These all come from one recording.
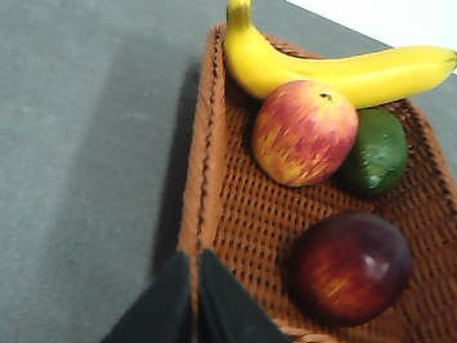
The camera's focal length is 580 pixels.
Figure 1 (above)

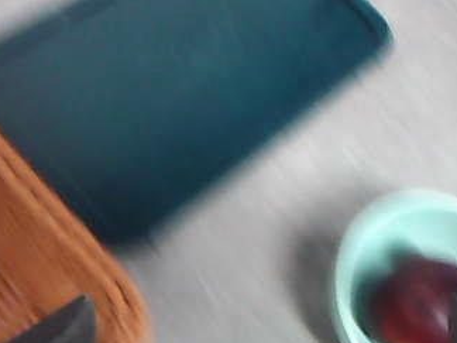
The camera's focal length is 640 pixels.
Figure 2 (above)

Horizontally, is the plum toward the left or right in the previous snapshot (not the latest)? right
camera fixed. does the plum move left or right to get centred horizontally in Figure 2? left
